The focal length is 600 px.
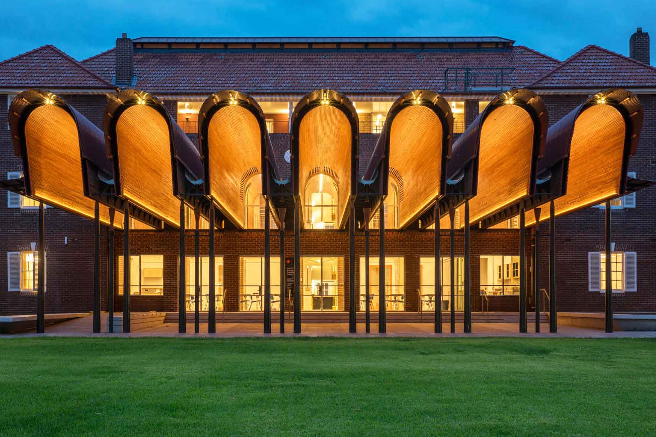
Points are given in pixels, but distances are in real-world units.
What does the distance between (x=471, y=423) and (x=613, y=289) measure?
20.7 m

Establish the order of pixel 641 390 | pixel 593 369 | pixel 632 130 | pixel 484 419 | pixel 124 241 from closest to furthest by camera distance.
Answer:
pixel 484 419 → pixel 641 390 → pixel 593 369 → pixel 632 130 → pixel 124 241

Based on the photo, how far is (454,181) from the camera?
17165mm

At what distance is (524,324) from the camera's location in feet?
58.6

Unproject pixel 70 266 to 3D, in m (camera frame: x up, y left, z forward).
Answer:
(-1.97, 10.56, 24.56)

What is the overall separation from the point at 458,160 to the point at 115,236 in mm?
15002

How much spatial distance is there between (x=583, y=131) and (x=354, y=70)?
12.8m

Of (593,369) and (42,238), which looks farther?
(42,238)

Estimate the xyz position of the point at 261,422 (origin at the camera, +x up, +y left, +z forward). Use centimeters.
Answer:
(-231, 75, 684)

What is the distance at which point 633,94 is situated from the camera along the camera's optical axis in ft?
49.5

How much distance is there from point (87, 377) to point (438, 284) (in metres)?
11.0

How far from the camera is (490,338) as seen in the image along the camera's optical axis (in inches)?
621

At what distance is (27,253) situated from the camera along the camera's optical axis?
24.6m

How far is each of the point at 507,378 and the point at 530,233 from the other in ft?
57.6

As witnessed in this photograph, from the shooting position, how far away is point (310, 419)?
7.01 metres

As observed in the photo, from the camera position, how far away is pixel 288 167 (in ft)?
84.2

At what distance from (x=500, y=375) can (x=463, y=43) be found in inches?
879

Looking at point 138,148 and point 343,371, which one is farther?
point 138,148

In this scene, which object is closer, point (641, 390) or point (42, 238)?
point (641, 390)

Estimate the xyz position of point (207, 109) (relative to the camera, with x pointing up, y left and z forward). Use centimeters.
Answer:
(271, 300, 1487)

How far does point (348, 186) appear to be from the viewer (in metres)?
18.1

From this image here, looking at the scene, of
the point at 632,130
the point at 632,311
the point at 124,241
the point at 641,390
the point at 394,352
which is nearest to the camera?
the point at 641,390

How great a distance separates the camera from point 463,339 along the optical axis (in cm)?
1566
